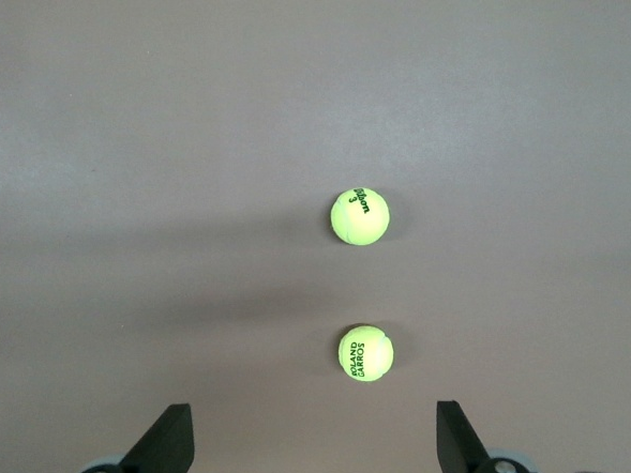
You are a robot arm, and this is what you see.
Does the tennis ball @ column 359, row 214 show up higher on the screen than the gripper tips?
yes

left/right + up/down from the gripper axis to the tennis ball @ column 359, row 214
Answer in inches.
right 1.3 in; up 2.9 in

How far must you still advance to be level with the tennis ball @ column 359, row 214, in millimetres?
309 mm

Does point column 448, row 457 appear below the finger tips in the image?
yes

